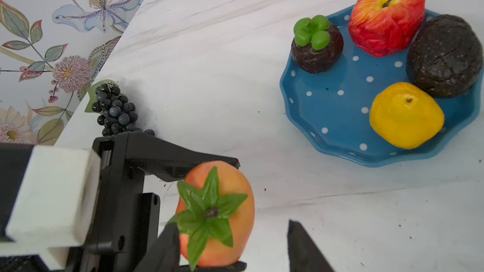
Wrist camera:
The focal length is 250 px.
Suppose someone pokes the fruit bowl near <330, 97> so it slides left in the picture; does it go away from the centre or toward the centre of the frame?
toward the centre
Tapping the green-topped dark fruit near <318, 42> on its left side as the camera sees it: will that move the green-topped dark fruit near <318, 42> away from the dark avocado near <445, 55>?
no
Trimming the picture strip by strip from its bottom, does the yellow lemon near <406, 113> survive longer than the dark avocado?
no
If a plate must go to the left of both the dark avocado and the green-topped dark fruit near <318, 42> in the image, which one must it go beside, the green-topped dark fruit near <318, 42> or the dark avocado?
the green-topped dark fruit
